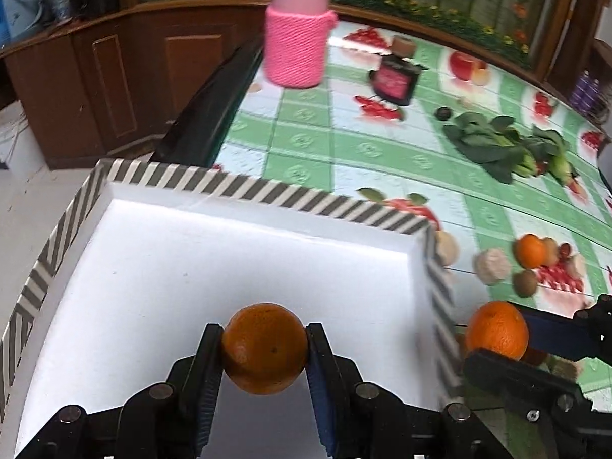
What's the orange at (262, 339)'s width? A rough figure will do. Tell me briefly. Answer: I'd estimate 29 millimetres.
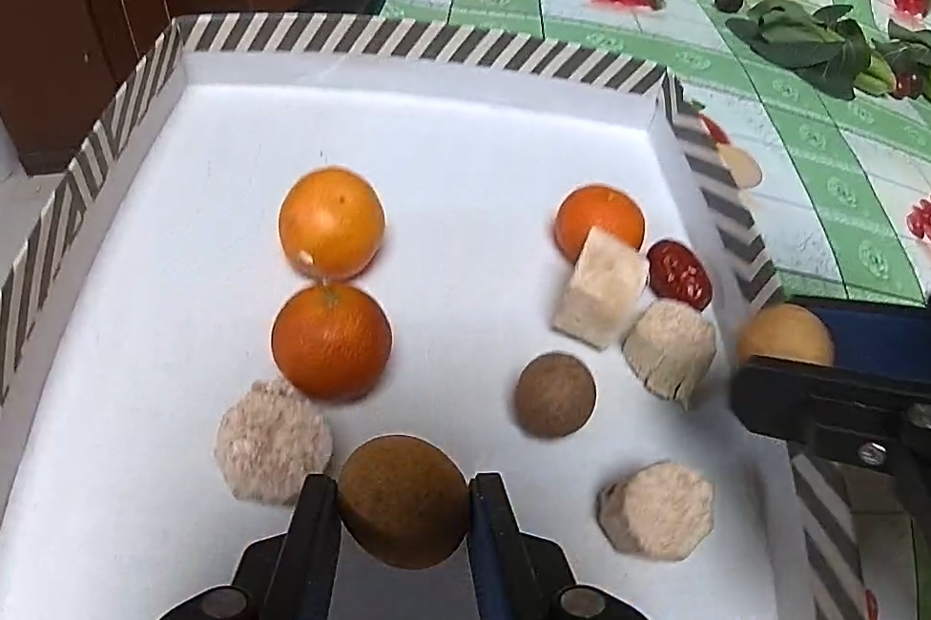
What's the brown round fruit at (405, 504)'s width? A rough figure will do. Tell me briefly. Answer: I'd estimate 25 millimetres.
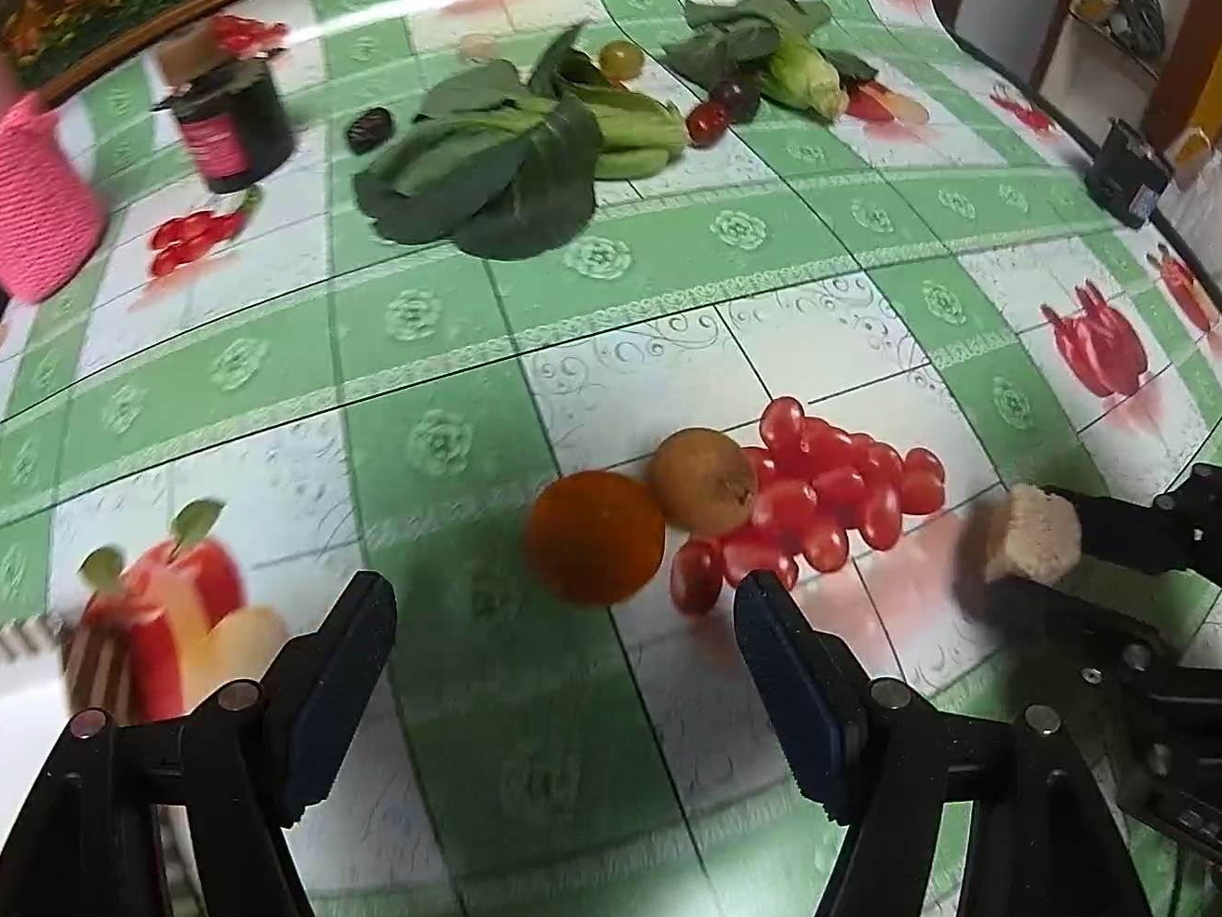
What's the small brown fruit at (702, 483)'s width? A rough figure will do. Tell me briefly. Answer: I'd estimate 24 millimetres.
